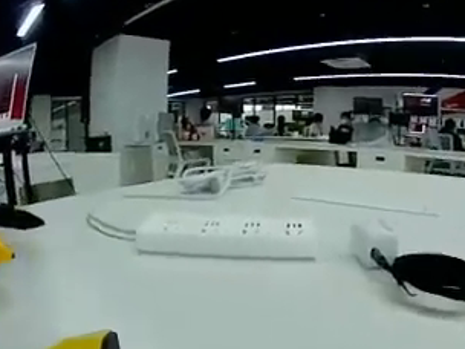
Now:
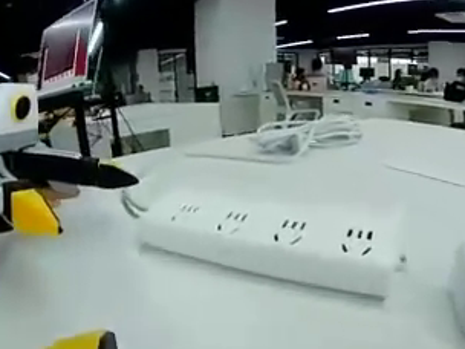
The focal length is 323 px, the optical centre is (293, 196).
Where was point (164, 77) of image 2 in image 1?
[56, 125]
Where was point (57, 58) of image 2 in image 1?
out of view
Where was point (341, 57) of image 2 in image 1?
[229, 106]
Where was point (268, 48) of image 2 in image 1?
[160, 97]
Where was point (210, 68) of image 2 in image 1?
[104, 117]
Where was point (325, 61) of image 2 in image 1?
[211, 110]
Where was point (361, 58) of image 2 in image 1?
[247, 107]
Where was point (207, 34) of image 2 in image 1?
[102, 82]
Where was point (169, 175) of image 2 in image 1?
[119, 210]
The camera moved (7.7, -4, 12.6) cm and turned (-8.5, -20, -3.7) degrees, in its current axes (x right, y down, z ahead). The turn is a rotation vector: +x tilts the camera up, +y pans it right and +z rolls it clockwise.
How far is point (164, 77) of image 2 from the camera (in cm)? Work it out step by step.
Same point in image 1: (56, 125)
Lens distortion: too large to triangulate
Estimated depth ≈ 509.7 cm
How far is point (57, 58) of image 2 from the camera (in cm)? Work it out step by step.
Same point in image 1: out of view, so can't triangulate
Estimated depth ≈ 73.4 cm
